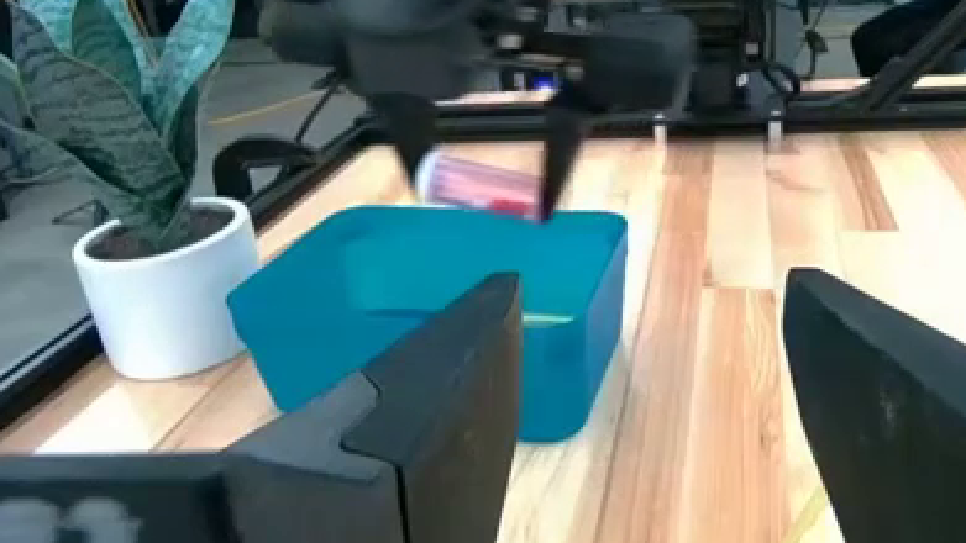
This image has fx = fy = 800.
**Question:** If you kept only the pixel columns with index below width / 2, would the green plant near <164, 272> still be visible? Answer in JSON.
**Answer:** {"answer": "yes"}

**Question:** Is a leftward move in the image the correct choice for getting from the green plant near <164, 272> to the pink bottle near <485, 181>? Answer in JSON.
**Answer:** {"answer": "no"}

**Question:** If the image is covered over from the top downward, is the pink bottle near <485, 181> hidden before the green plant near <164, 272>? Answer in JSON.
**Answer:** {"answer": "yes"}

